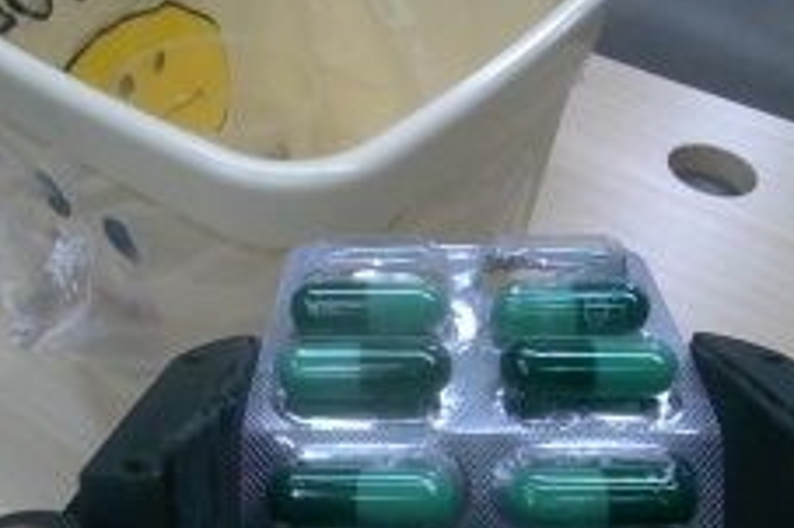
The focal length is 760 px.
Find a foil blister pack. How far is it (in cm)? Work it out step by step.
Pixel: (480, 438)
Endpoints: (243, 494), (718, 494)
Apparent size = 718 − 243 = 475 px
True size ≈ 4.9 cm
Distance = focal length × true size / apparent size = 760 × 4.9 / 475 = 7.8 cm
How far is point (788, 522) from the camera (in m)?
0.076
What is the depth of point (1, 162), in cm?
20.2
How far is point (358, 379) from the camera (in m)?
0.081
